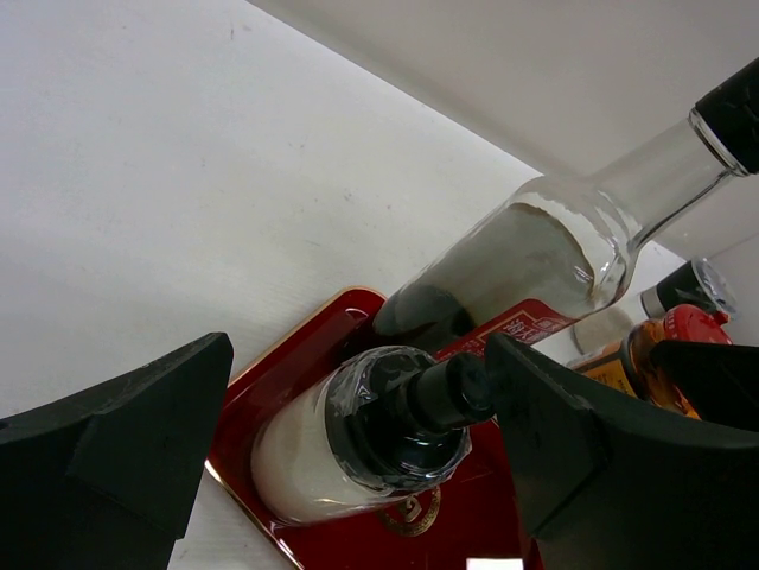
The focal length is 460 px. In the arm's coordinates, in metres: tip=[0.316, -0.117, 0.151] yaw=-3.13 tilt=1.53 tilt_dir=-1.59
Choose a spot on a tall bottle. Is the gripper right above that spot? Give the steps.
Tall bottle: pixel (552, 255)
Going straight down, the gripper lands at: (221, 455)
Gap right in the picture ≈ 0.075 m
Gap up in the picture ≈ 0.050 m
Picture right, in the arm's axes = (cos(yaw), sin(yaw)) = (cos(-3.13), sin(-3.13)) = (-1.000, -0.012)
Picture up, in the arm's axes = (-sin(yaw), cos(yaw)) = (0.012, -1.000)
Move = gap right × picture right + gap up × picture up = 0.075 × (-1.000, -0.012) + 0.050 × (0.012, -1.000) = (-0.074, -0.051) m
Goal = tip + move = (0.316, -0.117) + (-0.074, -0.051) = (0.242, -0.168) m
Distance to move = √((-0.074)² + (-0.051)²) = 0.090 m
Lined up (within 0.02 m)? 0.090 ≥ 0.02, so no
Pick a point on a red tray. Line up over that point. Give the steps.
Red tray: pixel (467, 519)
Going straight down, the gripper lands at: (221, 455)
Gap right in the picture ≈ 0.167 m
Gap up in the picture ≈ -0.015 m
Picture right, in the arm's axes = (cos(yaw), sin(yaw)) = (cos(-3.13), sin(-3.13)) = (-1.000, -0.012)
Picture up, in the arm's axes = (-sin(yaw), cos(yaw)) = (0.012, -1.000)
Move = gap right × picture right + gap up × picture up = 0.167 × (-1.000, -0.012) + (-0.015) × (0.012, -1.000) = (-0.167, 0.013) m
Goal = tip + move = (0.316, -0.117) + (-0.167, 0.013) = (0.149, -0.104) m
Distance to move = √((-0.167)² + 0.013²) = 0.168 m
Already lined up (within 0.02 m)? 0.168 ≥ 0.02, so no
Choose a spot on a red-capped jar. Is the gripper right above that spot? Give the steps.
Red-capped jar: pixel (623, 367)
Going straight down, the gripper lands at: (221, 455)
Gap right in the picture ≈ 0.189 m
Gap up in the picture ≈ 0.050 m
Picture right, in the arm's axes = (cos(yaw), sin(yaw)) = (cos(-3.13), sin(-3.13)) = (-1.000, -0.012)
Picture up, in the arm's axes = (-sin(yaw), cos(yaw)) = (0.012, -1.000)
Move = gap right × picture right + gap up × picture up = 0.189 × (-1.000, -0.012) + 0.050 × (0.012, -1.000) = (-0.188, -0.052) m
Goal = tip + move = (0.316, -0.117) + (-0.188, -0.052) = (0.128, -0.169) m
Distance to move = √((-0.188)² + (-0.052)²) = 0.195 m
Lined up (within 0.02 m)? 0.195 ≥ 0.02, so no
